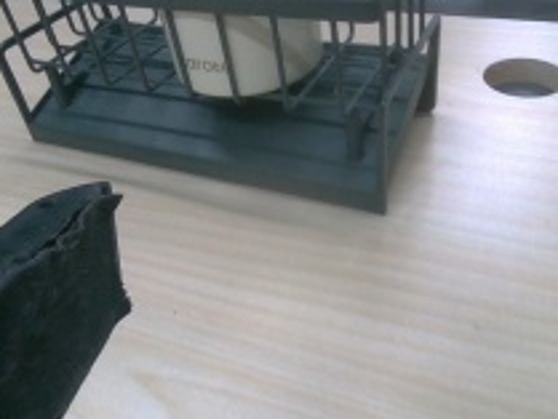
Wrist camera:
Please tell me the depth of pixel column 249, row 374 as seen from the camera.
approx. 22.2 cm

closer one? pixel column 505, row 78 / pixel column 471, row 270
pixel column 471, row 270

Estimate the real-world distance between pixel column 70, row 380 and pixel column 262, row 44.
approx. 20.5 cm

How far is pixel column 262, row 44 from me, looking through this camera?
approx. 26.1 cm

Depth order question: does pixel column 233, row 20 come after pixel column 70, row 380 going away from the camera?
yes

Give the 3D distance separating pixel column 233, row 20 and pixel column 471, row 270.
approx. 15.0 cm

Please tell me the depth of pixel column 172, row 102 as seen from the camera.
approx. 34.0 cm

